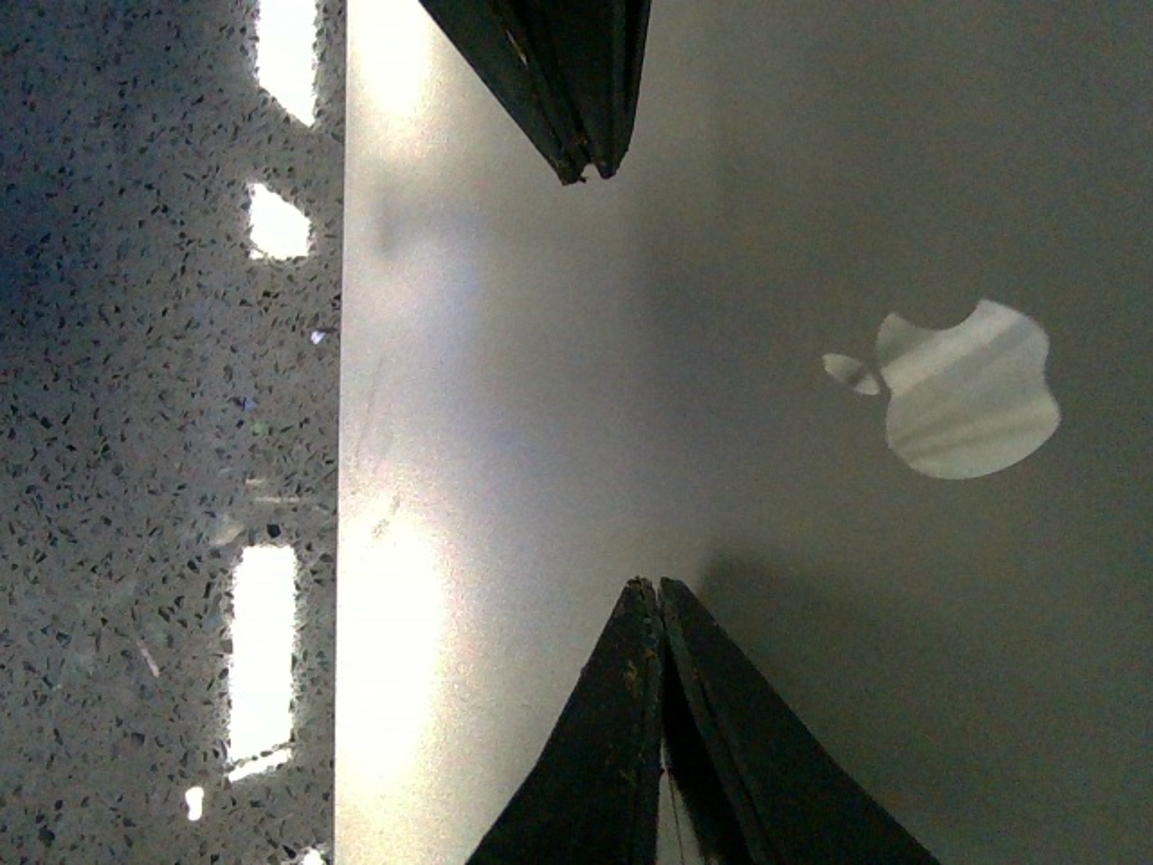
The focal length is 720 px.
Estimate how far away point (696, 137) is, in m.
0.129
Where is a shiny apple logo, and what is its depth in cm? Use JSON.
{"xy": [975, 409], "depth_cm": 11.4}
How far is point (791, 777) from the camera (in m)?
0.065
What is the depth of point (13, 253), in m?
0.159
